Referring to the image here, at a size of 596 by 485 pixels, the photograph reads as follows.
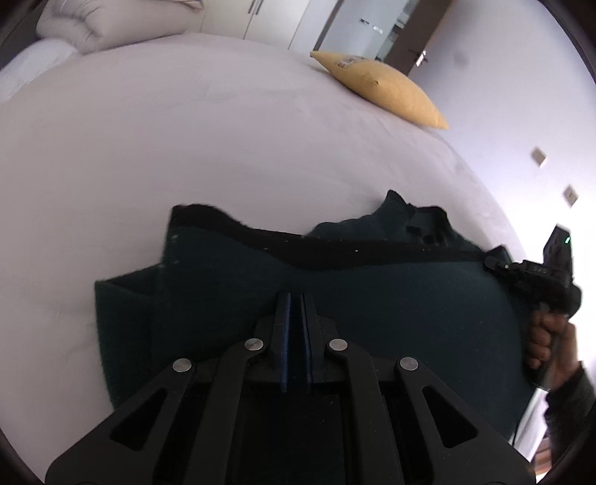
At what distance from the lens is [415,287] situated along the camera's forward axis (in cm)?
15.8

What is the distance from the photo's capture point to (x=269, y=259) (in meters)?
0.135

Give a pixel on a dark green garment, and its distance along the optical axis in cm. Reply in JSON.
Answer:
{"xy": [371, 294], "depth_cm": 14.3}

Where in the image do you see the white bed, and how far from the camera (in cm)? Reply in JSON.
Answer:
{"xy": [186, 148], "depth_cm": 18.0}

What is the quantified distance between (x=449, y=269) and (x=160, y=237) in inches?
9.75

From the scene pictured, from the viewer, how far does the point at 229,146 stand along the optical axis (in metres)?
0.202

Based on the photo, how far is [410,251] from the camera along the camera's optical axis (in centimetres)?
18.1

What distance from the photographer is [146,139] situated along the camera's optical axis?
0.558ft

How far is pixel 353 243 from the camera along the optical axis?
16.0cm

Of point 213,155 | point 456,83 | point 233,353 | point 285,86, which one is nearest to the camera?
point 233,353

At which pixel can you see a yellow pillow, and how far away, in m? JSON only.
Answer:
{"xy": [384, 89], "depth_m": 0.502}

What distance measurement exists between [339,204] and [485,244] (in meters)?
0.331

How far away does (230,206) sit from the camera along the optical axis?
160mm

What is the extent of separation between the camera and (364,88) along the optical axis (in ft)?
1.752

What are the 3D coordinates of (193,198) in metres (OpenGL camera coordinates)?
(-0.071, 0.032, -0.152)

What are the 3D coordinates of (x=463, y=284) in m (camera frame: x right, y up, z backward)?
(0.174, -0.042, -0.185)

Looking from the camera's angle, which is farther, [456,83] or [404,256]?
[456,83]

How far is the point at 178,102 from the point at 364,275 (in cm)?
29.1

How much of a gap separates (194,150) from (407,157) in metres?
0.370

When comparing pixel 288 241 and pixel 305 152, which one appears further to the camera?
pixel 305 152
